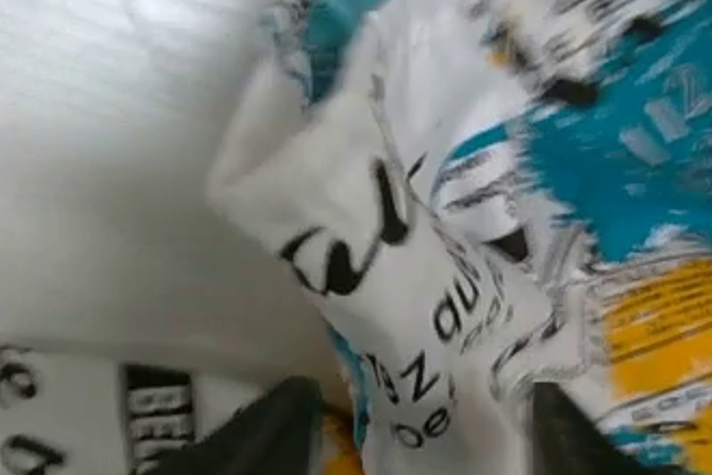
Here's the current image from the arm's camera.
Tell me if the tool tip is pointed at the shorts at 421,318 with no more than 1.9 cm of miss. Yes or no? no
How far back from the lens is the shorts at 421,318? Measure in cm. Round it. It's about 21 cm away.
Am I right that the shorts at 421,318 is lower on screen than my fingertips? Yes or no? No.
